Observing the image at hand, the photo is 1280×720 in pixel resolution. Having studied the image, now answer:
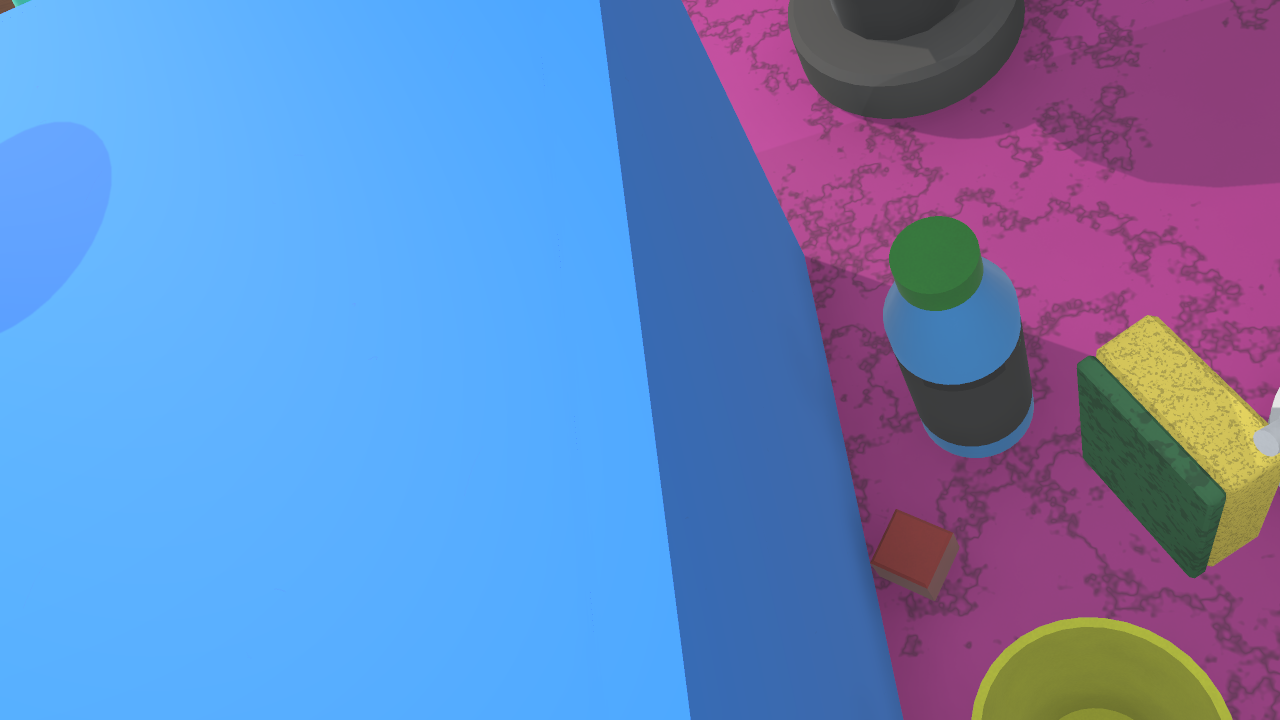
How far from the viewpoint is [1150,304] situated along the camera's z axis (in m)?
0.485

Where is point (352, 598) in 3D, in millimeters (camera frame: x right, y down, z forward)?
(-59, 49, 230)

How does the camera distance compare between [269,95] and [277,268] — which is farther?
[269,95]

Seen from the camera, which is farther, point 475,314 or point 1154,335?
point 1154,335

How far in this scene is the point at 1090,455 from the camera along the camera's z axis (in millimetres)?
392

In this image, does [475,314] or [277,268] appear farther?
[277,268]

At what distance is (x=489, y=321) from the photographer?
24.7 centimetres

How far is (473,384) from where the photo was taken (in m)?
0.241

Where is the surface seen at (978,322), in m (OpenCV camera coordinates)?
(0.119, -0.013, 0.391)

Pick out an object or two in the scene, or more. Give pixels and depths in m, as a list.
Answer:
- sponge [1175,444]: 0.314 m

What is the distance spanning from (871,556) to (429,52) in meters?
0.299

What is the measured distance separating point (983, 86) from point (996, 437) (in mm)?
196

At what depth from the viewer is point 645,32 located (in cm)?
31.9

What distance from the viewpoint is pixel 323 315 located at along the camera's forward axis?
0.871ft

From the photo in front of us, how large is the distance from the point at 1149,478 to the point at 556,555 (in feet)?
0.699

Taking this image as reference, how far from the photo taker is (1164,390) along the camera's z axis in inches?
12.66

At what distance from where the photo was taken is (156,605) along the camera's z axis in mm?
248

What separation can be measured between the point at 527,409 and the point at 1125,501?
0.823ft
